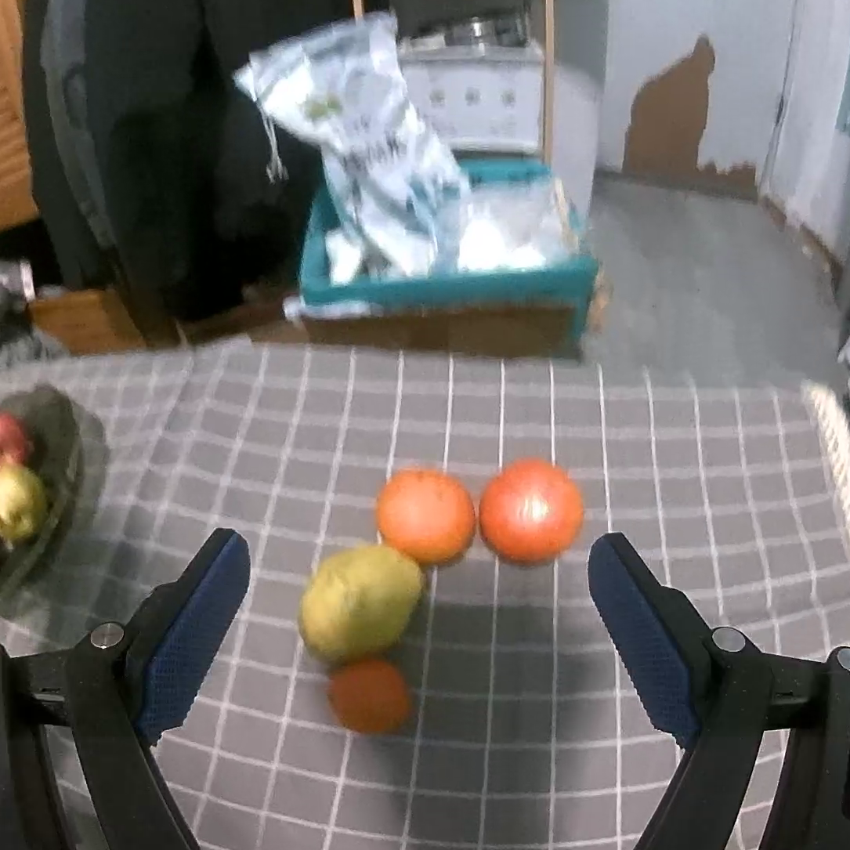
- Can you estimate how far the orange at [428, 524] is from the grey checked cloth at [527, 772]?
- 163 mm
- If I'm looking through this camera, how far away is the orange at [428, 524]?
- 276 mm
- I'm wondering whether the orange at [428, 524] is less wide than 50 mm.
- No
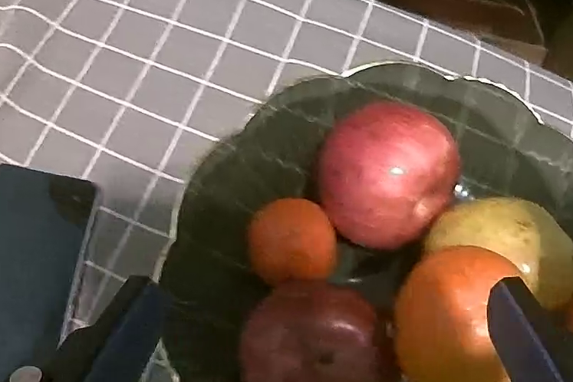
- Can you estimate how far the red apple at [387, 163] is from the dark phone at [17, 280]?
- 198 mm
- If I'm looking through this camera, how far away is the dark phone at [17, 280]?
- 202 mm
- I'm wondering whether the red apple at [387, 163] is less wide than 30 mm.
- No
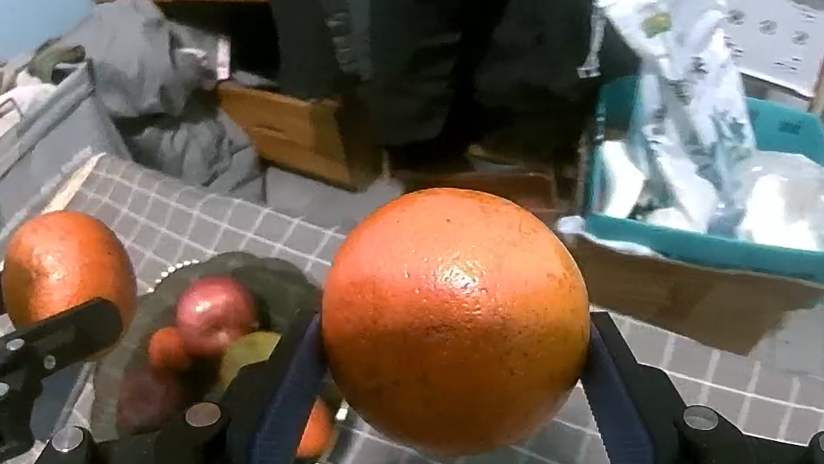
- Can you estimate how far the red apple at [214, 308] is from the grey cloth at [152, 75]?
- 606 mm
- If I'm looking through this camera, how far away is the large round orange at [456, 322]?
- 90 mm
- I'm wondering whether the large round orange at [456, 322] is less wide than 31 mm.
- No
